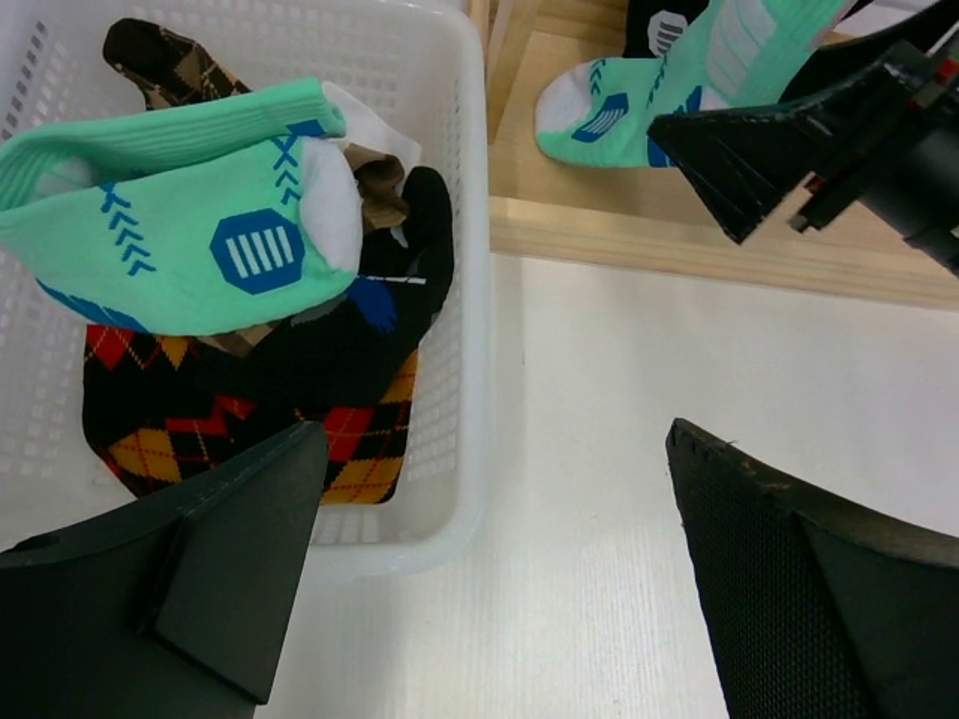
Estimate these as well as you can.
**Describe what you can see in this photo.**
A white plastic basket with perforated sides sits on a pale surface, holding several socks, including a mint-green and white one, dark ones and one with a red, orange and black argyle pattern. To the right, a light wooden tray or box holds another mint-green sock and something black. Black gripper fingers show at the bottom corners, and another black gripper reaches in from the right.

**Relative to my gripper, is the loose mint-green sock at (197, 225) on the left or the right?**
Left

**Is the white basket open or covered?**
Open at the top

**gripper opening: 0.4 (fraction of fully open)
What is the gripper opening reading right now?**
The gripper opening reads 0.4 of fully open.

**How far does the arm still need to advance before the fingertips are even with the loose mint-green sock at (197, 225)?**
15.9 centimetres

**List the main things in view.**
White basket, socks, wooden tray, pale surface, black grippers

